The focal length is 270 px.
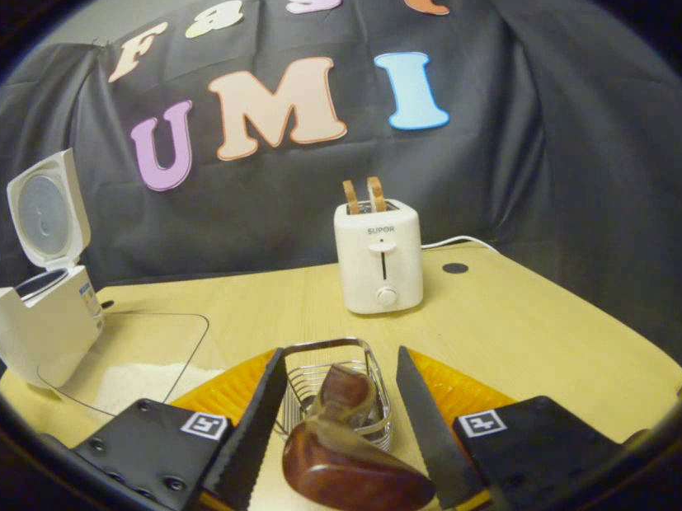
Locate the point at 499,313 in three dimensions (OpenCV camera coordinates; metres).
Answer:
(0.232, 0.099, 0.331)

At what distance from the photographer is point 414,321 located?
357mm

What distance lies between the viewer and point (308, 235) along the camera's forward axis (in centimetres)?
69.9

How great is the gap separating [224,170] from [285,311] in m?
0.482

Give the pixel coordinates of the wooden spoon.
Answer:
(351, 463)

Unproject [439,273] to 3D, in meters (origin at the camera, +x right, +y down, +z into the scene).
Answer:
(0.196, 0.041, 0.501)

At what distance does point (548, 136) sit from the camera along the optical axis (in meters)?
0.534

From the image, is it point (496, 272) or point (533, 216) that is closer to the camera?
point (496, 272)

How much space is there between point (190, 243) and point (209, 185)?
204mm

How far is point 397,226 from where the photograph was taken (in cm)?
33.4

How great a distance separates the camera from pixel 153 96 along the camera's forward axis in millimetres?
554

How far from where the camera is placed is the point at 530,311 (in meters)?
0.315

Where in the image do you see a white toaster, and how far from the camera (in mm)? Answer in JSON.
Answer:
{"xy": [381, 261], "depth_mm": 343}

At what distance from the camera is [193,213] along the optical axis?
67.5 cm

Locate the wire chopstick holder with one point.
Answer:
(383, 427)

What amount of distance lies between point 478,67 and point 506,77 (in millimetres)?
99

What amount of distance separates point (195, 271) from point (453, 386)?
801mm

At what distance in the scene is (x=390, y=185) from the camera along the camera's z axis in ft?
2.091

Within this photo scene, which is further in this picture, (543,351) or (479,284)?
(479,284)

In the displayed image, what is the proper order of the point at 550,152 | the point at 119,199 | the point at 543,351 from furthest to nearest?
the point at 119,199, the point at 550,152, the point at 543,351

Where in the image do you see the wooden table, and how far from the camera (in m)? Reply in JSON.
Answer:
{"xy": [542, 331], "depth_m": 0.264}
